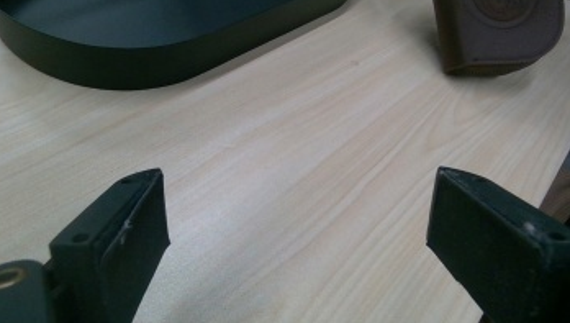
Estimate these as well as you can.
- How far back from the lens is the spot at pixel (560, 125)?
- 28.5 cm from the camera.
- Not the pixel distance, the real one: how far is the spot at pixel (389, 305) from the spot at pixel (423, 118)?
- I'd say 13.4 cm.
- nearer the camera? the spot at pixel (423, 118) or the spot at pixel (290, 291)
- The spot at pixel (290, 291) is in front.
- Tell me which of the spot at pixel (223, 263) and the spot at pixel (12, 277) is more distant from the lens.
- The more distant is the spot at pixel (223, 263).
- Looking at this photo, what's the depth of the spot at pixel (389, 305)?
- The camera is 16.3 cm from the spot at pixel (389, 305).
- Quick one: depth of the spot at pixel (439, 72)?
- Its depth is about 28.4 cm.
